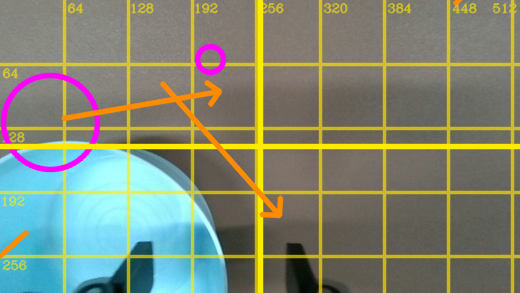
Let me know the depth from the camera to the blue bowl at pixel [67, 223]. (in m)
Approximately 0.178 m.
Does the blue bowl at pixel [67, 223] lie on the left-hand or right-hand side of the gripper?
Pretty sure it's left.
